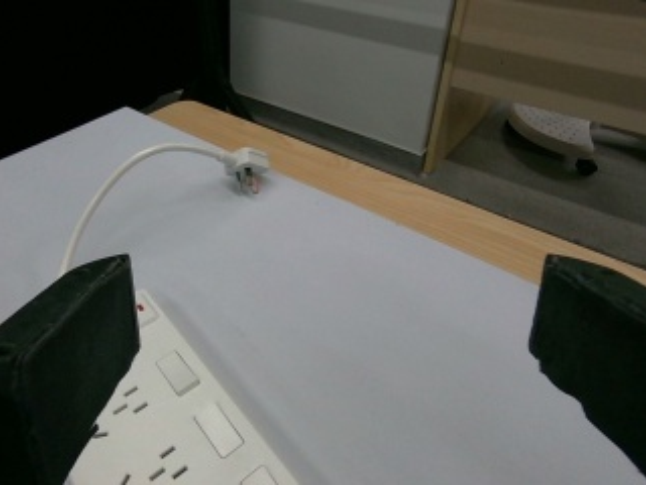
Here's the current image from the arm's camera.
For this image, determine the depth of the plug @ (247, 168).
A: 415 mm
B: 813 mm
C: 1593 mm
A
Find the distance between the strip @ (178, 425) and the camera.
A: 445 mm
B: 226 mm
B
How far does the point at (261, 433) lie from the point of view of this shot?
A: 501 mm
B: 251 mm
B
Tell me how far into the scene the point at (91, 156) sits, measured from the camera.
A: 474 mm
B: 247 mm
A
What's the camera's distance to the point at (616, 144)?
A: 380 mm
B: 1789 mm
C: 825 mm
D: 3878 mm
B
